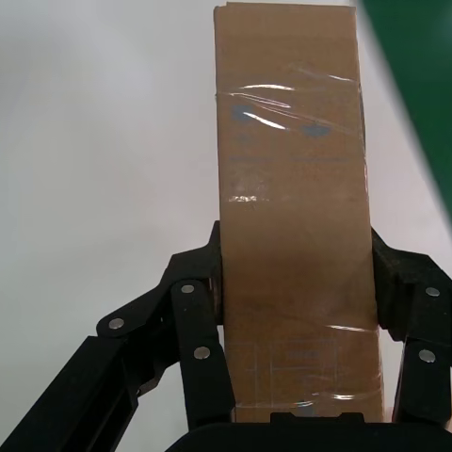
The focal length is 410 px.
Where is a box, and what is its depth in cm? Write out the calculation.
Pixel: (300, 313)
Edge pixels: (220, 218), (367, 207)
Span in the image = sqrt((367 - 220)^2 + (218 - 207)^2) = 147 px
Real span ≈ 5.1 cm
Distance = focal length * real span / span in the image = 410 * 5.1 / 147 = 14.2 cm
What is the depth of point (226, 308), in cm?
13.9
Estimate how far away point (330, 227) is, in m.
0.143
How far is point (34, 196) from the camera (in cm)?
45.0
